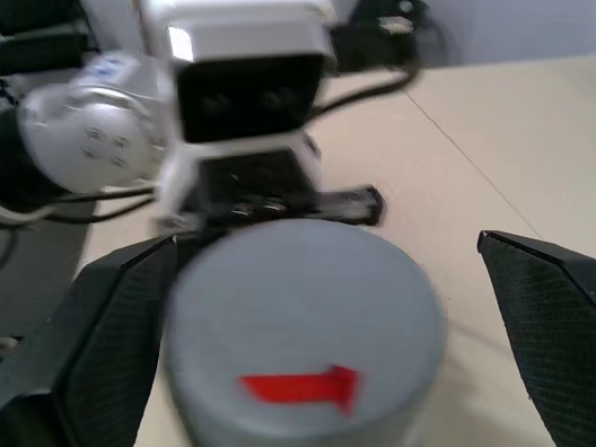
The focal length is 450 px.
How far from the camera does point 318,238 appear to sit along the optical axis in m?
0.082

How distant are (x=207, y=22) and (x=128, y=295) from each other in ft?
0.215

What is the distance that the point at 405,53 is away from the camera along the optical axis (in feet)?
0.461

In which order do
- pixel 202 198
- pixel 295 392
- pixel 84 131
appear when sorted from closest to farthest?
1. pixel 295 392
2. pixel 202 198
3. pixel 84 131

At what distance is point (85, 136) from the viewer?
7.81 inches

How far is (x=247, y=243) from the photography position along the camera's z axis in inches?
3.27

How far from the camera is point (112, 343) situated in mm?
66

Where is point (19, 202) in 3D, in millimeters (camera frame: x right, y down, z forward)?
(-144, -11, 229)

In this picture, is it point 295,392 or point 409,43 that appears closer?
point 295,392

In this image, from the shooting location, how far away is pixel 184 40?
3.95 inches

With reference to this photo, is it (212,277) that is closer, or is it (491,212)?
(212,277)

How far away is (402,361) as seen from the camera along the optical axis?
0.209 feet

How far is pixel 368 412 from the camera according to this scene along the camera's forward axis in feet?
0.195

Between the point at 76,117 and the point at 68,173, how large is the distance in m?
0.030

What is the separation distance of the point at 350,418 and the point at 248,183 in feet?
0.280

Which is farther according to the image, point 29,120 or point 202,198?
point 29,120

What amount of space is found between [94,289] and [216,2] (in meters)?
0.071

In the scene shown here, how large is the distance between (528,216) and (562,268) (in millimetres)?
353

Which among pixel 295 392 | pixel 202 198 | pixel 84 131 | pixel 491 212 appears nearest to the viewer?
pixel 295 392

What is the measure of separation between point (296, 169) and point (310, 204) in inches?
0.56

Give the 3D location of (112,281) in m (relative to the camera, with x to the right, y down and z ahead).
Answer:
(-0.029, 0.009, 0.070)

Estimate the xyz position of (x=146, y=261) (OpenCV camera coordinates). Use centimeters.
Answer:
(-2.7, 0.7, 8.0)

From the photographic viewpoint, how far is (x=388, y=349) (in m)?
0.065
